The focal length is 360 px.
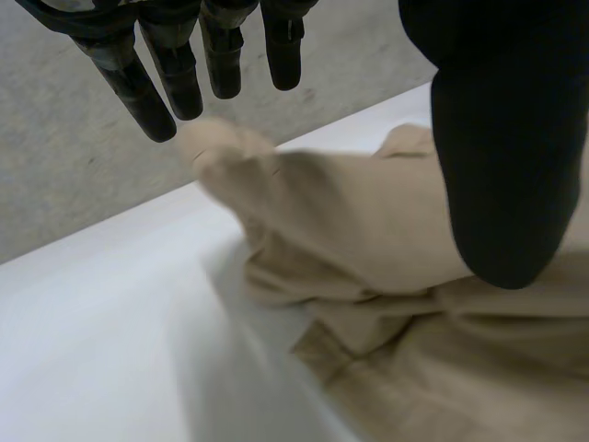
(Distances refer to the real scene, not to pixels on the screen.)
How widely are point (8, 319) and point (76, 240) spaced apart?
16.3 centimetres

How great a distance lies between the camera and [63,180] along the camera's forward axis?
59.2 centimetres

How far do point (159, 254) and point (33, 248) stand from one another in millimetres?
249

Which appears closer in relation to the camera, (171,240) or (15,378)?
(15,378)

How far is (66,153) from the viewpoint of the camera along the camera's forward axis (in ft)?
1.912

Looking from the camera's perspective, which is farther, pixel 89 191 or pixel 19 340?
pixel 89 191

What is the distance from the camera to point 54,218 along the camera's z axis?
23.73 inches

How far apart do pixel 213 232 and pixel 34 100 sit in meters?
0.340

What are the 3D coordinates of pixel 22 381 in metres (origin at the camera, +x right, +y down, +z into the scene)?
(-0.298, 0.172, 0.391)

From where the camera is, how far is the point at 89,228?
2.050 feet

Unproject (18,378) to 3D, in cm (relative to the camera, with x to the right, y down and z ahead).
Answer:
(-30.5, 17.0, 39.6)

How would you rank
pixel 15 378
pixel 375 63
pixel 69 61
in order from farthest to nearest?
pixel 375 63 > pixel 69 61 > pixel 15 378

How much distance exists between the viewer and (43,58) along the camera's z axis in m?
0.534

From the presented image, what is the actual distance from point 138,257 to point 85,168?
195mm

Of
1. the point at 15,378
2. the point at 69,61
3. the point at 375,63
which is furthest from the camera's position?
the point at 375,63

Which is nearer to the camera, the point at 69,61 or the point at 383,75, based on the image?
the point at 69,61

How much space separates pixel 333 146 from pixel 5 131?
0.532m

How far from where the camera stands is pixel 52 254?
58.3 centimetres

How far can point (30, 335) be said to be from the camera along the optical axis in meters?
0.445

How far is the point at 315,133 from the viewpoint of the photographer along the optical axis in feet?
2.457

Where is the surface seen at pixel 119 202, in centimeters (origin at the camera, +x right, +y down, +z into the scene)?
(-31.3, -3.9, 63.9)

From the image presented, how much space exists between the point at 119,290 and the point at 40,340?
0.103 metres

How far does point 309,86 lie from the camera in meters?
0.728
